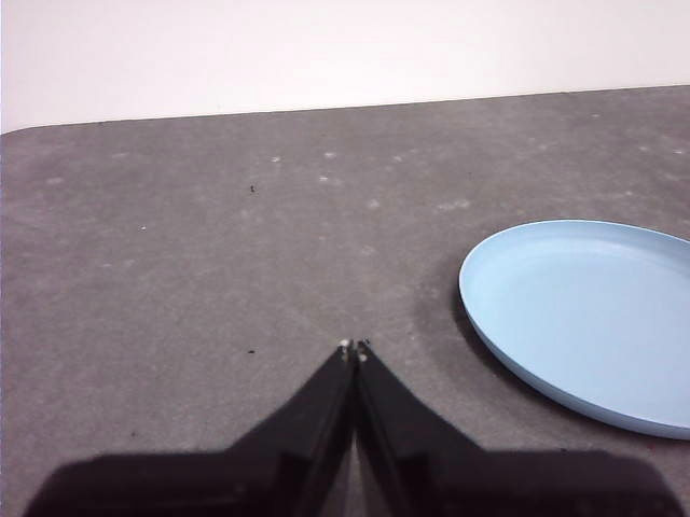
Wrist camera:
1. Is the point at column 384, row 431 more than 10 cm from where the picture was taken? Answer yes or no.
no
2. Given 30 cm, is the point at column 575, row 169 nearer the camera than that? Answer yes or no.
no
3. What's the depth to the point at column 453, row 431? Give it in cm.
The distance between the lens and the point at column 453, row 431 is 8.6 cm.
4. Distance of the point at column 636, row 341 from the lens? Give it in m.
The camera is separated from the point at column 636, row 341 by 0.300 m.
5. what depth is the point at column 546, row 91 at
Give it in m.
Along the camera's viewing axis, the point at column 546, row 91 is 0.805 m out.
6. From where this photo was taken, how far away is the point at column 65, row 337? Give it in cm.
From the viewpoint of this photo, the point at column 65, row 337 is 31.1 cm away.
